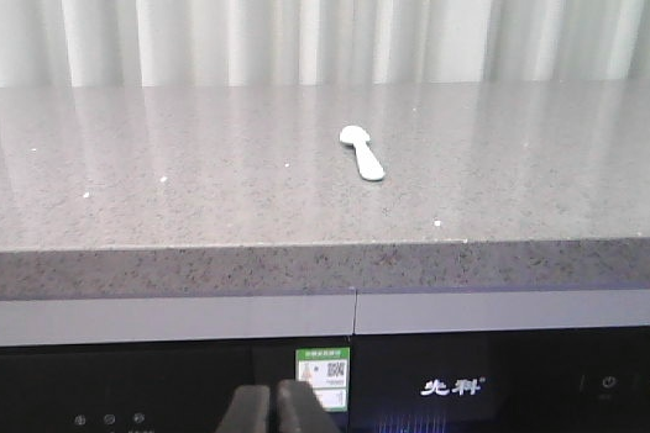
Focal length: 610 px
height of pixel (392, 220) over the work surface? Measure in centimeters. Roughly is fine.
It's 0 cm up.
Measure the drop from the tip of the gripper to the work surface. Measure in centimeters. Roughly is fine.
The drop is 11 cm.
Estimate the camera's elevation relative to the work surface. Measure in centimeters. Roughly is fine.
The camera is at 19 cm.
